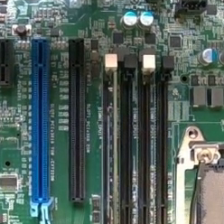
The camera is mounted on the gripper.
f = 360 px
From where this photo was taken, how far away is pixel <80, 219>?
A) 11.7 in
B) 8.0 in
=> B) 8.0 in
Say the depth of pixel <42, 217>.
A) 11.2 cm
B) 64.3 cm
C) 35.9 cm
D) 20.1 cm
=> D) 20.1 cm
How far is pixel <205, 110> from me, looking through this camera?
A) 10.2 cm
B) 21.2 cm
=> B) 21.2 cm
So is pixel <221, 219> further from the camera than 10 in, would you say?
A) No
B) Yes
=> A) No
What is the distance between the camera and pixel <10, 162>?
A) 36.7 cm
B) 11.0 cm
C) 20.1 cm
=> C) 20.1 cm
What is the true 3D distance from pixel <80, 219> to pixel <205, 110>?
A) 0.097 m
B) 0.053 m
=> A) 0.097 m
